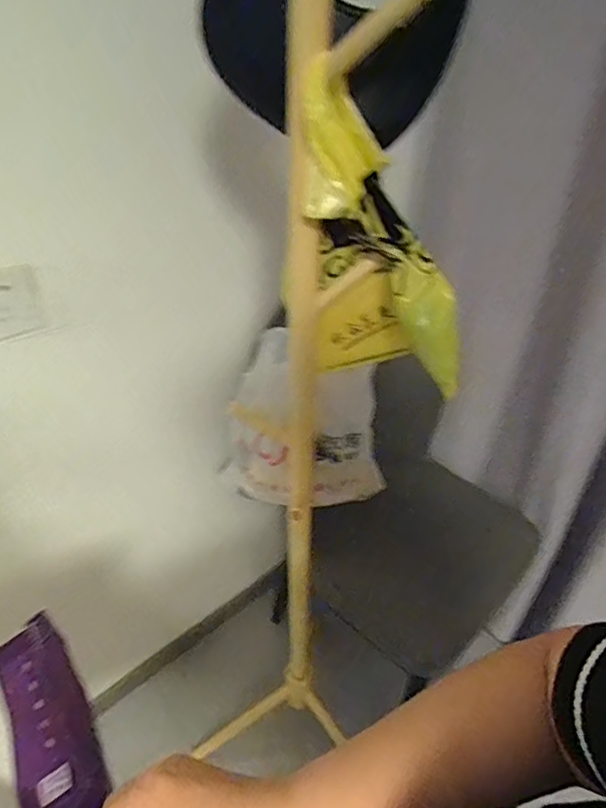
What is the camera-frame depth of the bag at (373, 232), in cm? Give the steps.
Edges: (305, 98), (454, 394)
Physical size across the line of sight ≈ 31.6 cm
Size in pixels = √((454 − 305)² + (394 − 98)²) = 331 px
Focal length ≈ 550 px
Distance = focal length × physical size / size in pixels = 550 × 31.6 / 331 = 52.5 cm
